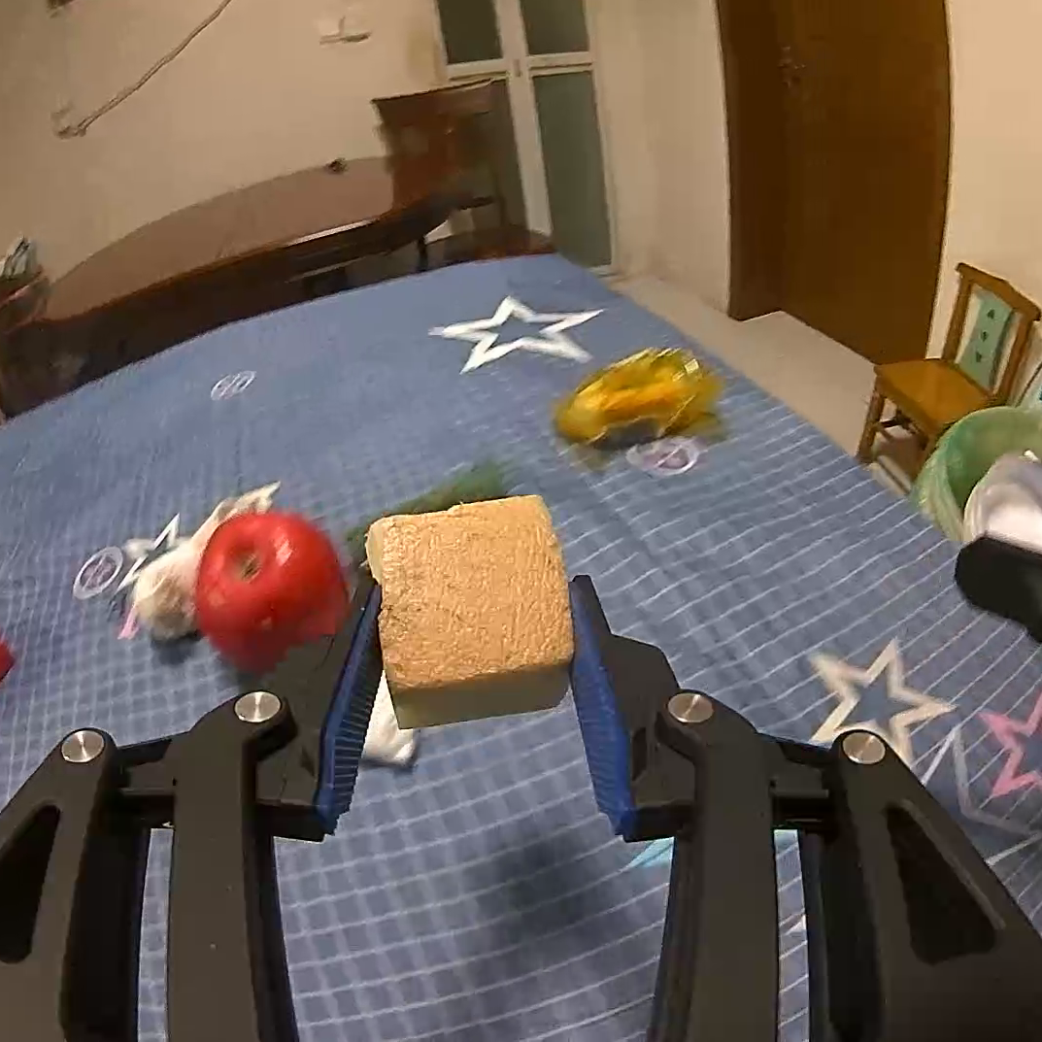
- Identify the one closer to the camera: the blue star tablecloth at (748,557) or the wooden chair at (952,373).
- the blue star tablecloth
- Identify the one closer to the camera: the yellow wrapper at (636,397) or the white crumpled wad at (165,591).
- the white crumpled wad
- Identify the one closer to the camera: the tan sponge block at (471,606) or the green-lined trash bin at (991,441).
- the tan sponge block
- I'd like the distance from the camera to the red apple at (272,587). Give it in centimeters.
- about 24.1 cm
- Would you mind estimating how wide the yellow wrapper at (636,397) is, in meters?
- about 0.056 m
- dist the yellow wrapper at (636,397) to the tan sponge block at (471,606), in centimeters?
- about 28.6 cm
